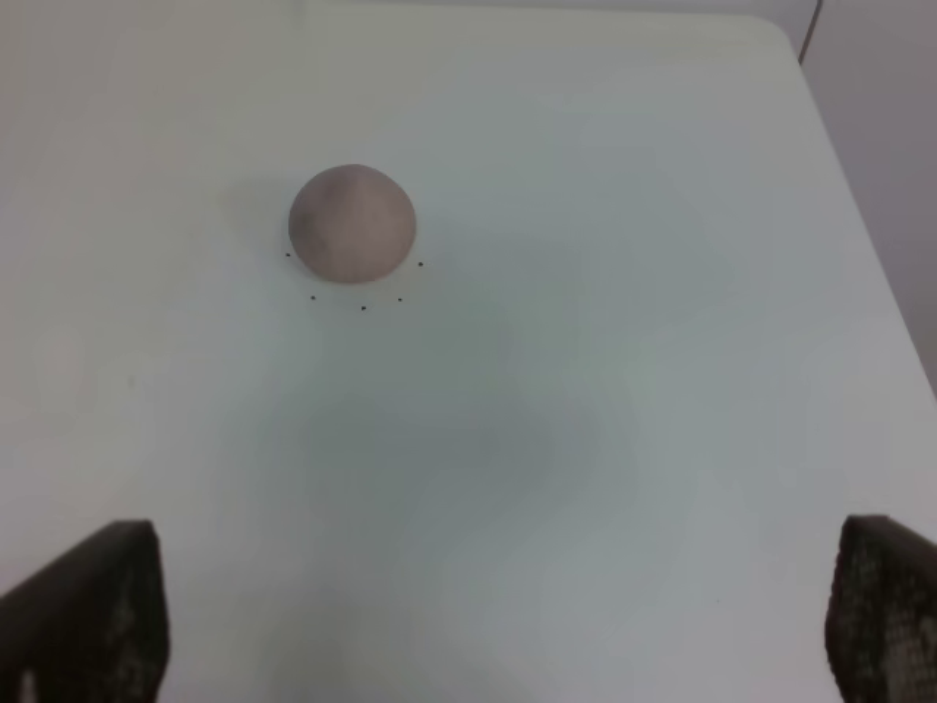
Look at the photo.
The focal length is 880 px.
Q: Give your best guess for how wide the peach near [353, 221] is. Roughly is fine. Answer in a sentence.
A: I'd estimate 0.07 metres.
